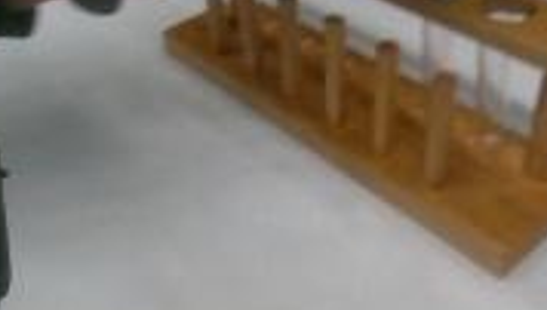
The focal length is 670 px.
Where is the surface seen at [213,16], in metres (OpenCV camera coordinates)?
(-0.033, -0.077, 0.369)

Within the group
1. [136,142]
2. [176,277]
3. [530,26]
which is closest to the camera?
[530,26]

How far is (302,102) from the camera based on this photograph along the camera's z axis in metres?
0.342

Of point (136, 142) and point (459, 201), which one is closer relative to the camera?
point (459, 201)

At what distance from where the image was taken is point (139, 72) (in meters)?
0.399

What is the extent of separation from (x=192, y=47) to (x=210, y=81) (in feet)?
0.076

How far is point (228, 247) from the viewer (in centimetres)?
29.1

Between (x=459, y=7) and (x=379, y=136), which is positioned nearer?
(x=459, y=7)

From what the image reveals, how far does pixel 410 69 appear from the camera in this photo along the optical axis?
39.0cm

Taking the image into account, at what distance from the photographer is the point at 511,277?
0.892ft

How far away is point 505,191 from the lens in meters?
0.287

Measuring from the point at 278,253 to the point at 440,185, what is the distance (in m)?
0.076

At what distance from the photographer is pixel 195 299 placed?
10.70 inches

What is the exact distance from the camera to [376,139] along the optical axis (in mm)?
302

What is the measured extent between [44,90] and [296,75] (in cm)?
15.5

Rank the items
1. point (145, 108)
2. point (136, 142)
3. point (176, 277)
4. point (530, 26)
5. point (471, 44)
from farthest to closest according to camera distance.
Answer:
point (471, 44) > point (145, 108) > point (136, 142) > point (176, 277) > point (530, 26)

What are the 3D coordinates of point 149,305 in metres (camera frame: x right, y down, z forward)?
(-0.050, 0.060, 0.270)

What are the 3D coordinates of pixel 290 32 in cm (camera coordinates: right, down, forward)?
(0.8, -5.9, 31.7)

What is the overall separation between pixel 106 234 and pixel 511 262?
17.3cm

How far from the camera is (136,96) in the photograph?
381mm

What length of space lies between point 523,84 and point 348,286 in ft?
0.559

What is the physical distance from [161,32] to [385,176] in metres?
0.202

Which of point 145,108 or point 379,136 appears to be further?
point 145,108
